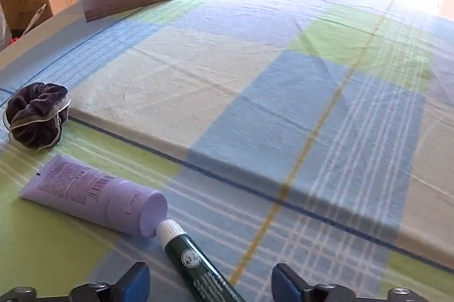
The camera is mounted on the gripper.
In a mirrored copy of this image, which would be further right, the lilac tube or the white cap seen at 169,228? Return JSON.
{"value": "the lilac tube"}

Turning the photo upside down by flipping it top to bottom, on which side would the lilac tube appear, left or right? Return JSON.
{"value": "left"}

